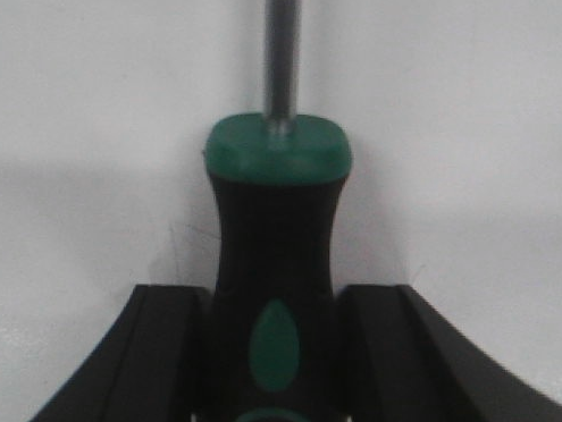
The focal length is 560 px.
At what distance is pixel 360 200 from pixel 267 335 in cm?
3.4

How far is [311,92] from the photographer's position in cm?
10.3

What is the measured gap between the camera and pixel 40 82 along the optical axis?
10.2 cm

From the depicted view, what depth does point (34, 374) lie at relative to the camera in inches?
4.98

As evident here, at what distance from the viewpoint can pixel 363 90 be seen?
0.343ft

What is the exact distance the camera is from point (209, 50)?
10.0 cm

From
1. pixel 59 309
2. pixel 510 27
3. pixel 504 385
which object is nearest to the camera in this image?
pixel 504 385

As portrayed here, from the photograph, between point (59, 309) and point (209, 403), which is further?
point (59, 309)

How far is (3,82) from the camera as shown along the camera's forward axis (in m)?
0.102

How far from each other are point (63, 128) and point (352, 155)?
0.056 m

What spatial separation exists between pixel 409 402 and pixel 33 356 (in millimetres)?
84

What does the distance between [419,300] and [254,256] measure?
1.21 inches

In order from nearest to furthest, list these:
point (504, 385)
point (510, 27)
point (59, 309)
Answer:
1. point (504, 385)
2. point (510, 27)
3. point (59, 309)

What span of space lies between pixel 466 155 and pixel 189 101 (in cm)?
5.5

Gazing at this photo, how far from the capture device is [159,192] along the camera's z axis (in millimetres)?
111

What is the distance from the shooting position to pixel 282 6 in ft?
0.288

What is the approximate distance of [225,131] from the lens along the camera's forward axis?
9.4 centimetres

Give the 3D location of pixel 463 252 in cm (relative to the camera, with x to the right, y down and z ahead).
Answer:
(3.8, 0.9, 11.8)

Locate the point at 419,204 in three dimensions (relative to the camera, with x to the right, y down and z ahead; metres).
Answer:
(0.028, -0.001, 0.114)

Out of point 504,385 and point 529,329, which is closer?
point 504,385

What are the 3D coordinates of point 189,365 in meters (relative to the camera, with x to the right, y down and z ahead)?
(-0.015, 0.025, 0.093)

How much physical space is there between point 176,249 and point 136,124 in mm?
27

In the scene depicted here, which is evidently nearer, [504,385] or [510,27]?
[504,385]
